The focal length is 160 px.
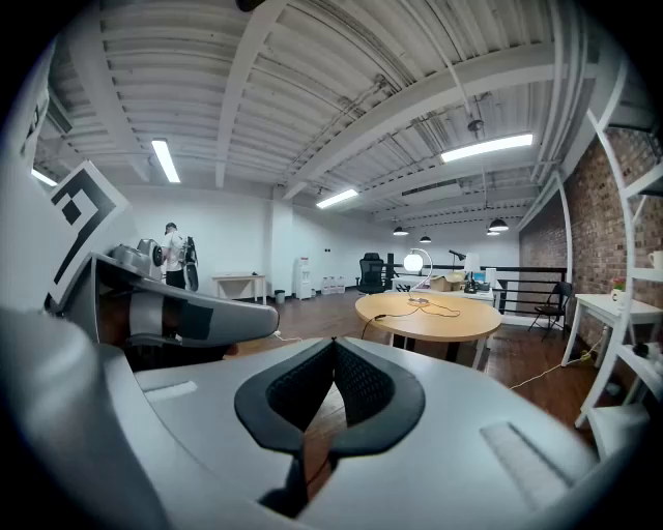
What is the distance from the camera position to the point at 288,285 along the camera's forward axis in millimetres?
4010

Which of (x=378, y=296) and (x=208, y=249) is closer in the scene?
(x=378, y=296)

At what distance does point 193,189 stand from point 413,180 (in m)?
4.903

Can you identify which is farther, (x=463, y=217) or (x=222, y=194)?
(x=463, y=217)

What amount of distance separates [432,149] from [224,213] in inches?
174.23

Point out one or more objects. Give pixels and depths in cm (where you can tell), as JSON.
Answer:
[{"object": "lamp", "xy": [414, 262], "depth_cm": 100.1}, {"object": "person", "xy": [177, 254]}]

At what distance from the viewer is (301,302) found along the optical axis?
370.4 cm

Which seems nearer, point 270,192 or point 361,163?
point 361,163

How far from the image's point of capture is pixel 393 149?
7.494 ft

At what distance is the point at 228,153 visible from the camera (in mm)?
2232

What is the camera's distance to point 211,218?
9.700ft

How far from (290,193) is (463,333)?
3.849 meters

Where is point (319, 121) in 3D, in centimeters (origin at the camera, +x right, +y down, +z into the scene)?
(-19.0, -197.8, 176.6)

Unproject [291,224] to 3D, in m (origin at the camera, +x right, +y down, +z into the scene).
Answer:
(-1.087, -0.991, 3.968)

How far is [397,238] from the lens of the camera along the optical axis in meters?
5.967

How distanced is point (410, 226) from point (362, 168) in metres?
3.646

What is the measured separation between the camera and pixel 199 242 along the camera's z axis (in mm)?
2824

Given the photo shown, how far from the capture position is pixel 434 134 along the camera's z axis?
172.7 cm
